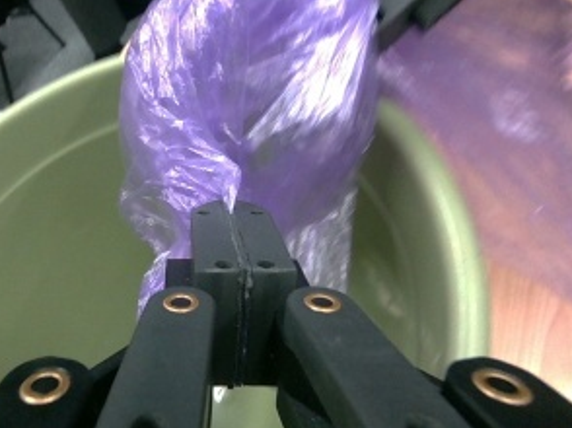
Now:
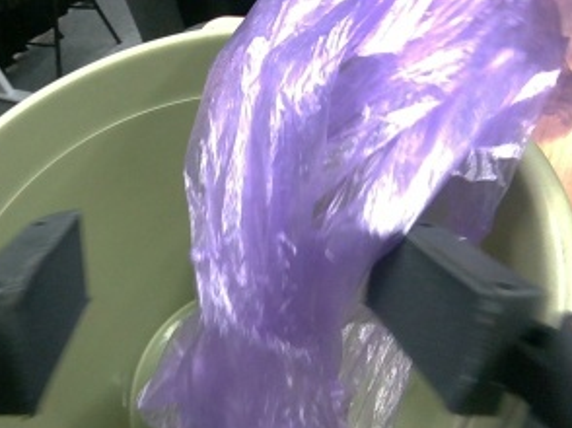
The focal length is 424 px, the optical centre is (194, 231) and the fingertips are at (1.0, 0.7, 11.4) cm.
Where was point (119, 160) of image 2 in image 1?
[58, 195]
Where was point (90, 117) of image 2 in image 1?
[21, 160]
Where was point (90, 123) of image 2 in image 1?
[22, 166]
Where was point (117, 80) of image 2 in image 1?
[39, 120]
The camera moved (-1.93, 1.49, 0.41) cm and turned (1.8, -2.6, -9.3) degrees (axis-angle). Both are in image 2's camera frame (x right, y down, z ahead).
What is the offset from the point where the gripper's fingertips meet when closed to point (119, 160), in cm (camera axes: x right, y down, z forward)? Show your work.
Match in image 1: (58, 195)
Lens distortion: small
Without the rotation = (58, 195) rotated by (-1.8, 2.6, 9.3) degrees = (86, 189)
Disparity in x = 86 - 119 = -33 px
Pixels from centre = 86 - 194 = -108 px
Depth = (focal length * move right - pixels from centre * move ahead) / disparity = (424 * (-1.93) - (-108) * 0.41) / (-33) = (-818.32 - (-44.28)) / (-33) = -774.04 / (-33) = 23.5 cm
Right of the camera = (x - centre x) * depth / focal length = (119 - 194) * 23.5 / 424 = -4.2 cm
Down from the camera = (y - centre y) * depth / focal length = (160 - 231) * 23.5 / 424 = -3.9 cm
Offset = (right, down, depth) - fingertips = (-4.2, -3.9, 23.5) - (1.0, 0.7, 11.4) = (-5.2, -4.6, 12.1) cm
Would the fingertips close on that exact spot? no
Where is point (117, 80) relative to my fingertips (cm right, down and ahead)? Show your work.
Match in image 1: (39, 120)
Lens distortion: small
Without the rotation = (39, 120) rotated by (-1.8, 2.6, 9.3) degrees = (80, 114)
Disparity in x = 80 - 117 = -37 px
Pixels from centre = 80 - 194 = -114 px
Depth = (focal length * move right - pixels from centre * move ahead) / disparity = (424 * (-1.93) - (-114) * 0.41) / (-37) = (-818.32 - (-46.74)) / (-37) = -771.58 / (-37) = 20.9 cm
Right of the camera = (x - centre x) * depth / focal length = (117 - 194) * 20.9 / 424 = -3.8 cm
Down from the camera = (y - centre y) * depth / focal length = (80 - 231) * 20.9 / 424 = -7.4 cm
Offset = (right, down, depth) - fingertips = (-3.8, -7.4, 20.9) - (1.0, 0.7, 11.4) = (-4.8, -8.1, 9.5) cm
Would the fingertips close on that exact spot? no
